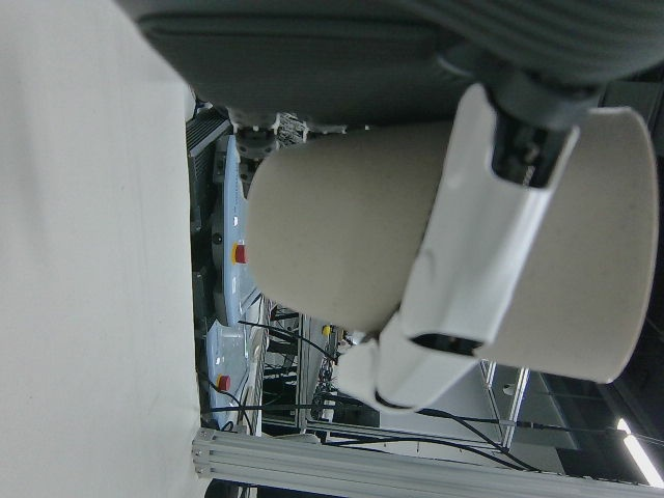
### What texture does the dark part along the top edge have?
Fine ridges

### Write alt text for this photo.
A robot gripper's white finger reaches across a pale, rounded object beside a white surface, with lab equipment behind.

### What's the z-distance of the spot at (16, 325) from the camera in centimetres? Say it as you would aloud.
thirty-two centimetres

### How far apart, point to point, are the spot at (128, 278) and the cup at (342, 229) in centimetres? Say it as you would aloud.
forty centimetres

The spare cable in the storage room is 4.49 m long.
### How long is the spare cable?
4.49 m

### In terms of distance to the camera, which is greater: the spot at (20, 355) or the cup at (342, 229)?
the spot at (20, 355)

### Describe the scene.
The view is turned on its side, with a plain white surface on the left and a dark gripper with a white finger close to the camera. A smooth off-white object sits just behind the finger. Metal framing, cables and light blue panels with red buttons fill the background.

